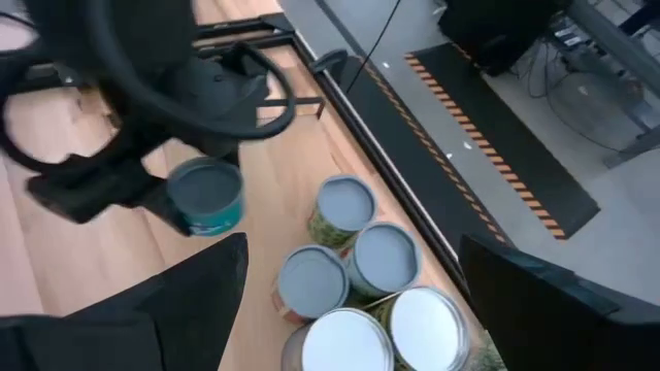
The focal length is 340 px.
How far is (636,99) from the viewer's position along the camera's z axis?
2220mm

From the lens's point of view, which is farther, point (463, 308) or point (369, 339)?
point (463, 308)

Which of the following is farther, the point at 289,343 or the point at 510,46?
the point at 510,46

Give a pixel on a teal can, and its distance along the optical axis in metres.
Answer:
[206, 196], 0.280 metres

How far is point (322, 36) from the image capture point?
6.946ft

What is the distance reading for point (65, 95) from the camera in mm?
540

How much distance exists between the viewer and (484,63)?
2290 mm

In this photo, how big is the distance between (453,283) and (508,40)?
6.931ft

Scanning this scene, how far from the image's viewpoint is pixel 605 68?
88.44 inches

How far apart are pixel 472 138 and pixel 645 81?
3.202 feet

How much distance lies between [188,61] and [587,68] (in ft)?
9.599

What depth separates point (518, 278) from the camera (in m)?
0.080

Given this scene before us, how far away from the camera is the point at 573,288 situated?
0.224 feet

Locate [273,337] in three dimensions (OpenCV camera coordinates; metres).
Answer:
(-0.051, 0.142, 0.316)

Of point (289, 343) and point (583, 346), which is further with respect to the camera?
point (289, 343)

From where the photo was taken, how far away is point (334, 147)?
0.632 m

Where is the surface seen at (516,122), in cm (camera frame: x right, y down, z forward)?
(124.1, -42.9, 218.6)

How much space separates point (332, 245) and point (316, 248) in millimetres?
56
